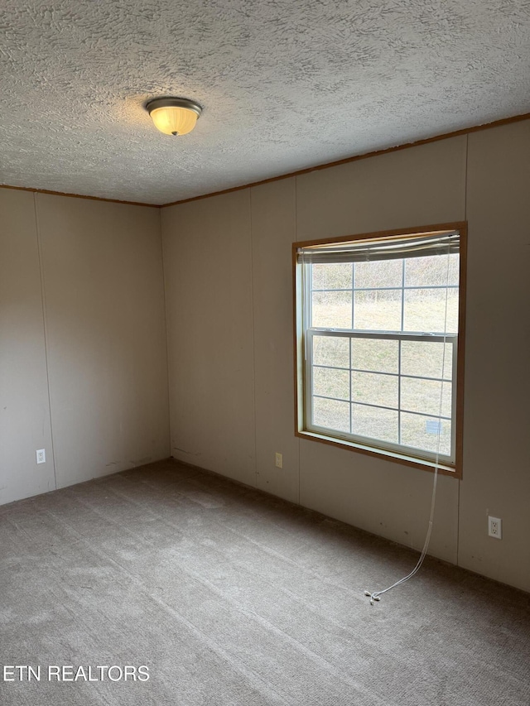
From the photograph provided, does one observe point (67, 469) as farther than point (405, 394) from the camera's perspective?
Yes

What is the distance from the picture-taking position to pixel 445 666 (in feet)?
6.99

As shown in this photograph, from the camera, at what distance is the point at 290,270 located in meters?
3.61

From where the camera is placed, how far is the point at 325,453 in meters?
3.52

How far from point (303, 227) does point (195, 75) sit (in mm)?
1698

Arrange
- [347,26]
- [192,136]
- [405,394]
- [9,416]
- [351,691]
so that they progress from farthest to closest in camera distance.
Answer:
[9,416], [405,394], [192,136], [351,691], [347,26]

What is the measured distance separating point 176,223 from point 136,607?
125 inches

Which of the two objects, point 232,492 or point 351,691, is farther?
point 232,492

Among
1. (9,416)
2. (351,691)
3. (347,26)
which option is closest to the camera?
(347,26)

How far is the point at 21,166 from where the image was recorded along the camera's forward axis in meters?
3.20

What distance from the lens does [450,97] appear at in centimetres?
218

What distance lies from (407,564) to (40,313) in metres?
3.25

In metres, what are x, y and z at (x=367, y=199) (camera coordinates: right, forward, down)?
(0.64, 3.12, -0.97)

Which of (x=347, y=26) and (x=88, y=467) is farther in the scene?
(x=88, y=467)

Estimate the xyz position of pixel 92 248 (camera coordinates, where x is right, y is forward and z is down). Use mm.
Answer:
(-1488, 4277, -899)

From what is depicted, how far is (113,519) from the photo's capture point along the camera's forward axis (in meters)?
3.60

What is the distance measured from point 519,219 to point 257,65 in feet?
4.98

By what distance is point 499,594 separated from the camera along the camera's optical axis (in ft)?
8.54

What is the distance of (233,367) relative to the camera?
13.6 ft

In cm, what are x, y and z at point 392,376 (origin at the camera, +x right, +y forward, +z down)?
(82, 317, 15)

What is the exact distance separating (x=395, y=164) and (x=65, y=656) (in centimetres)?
310

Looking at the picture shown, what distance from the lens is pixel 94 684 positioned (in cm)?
208

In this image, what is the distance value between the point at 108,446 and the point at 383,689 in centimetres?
316
